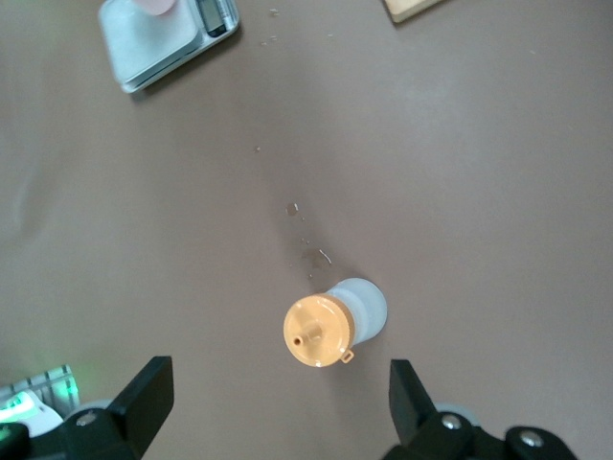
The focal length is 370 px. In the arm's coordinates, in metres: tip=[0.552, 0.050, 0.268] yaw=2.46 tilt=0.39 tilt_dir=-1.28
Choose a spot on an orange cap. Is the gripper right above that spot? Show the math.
Orange cap: at (320, 326)
Spot straight below the gripper: (344, 327)
Gap right in the image ≈ -0.017 m
Gap up in the image ≈ 0.000 m
Image right, in the arm's axes = (cos(yaw), sin(yaw)) = (cos(2.46), sin(2.46)) = (-0.777, 0.630)
Image up, in the arm's axes = (-sin(yaw), cos(yaw)) = (-0.630, -0.777)
Move = gap right × image right + gap up × image up = -0.017 × (-0.777, 0.630) + 0.000 × (-0.630, -0.777) = (0.013, -0.011) m
Goal = tip + move = (0.552, 0.050) + (0.013, -0.011) = (0.565, 0.039) m
Length of the move = √(0.013² + (-0.011)²) = 0.017 m
Lined up (within 0.02 m)? 0.017 < 0.02, so yes
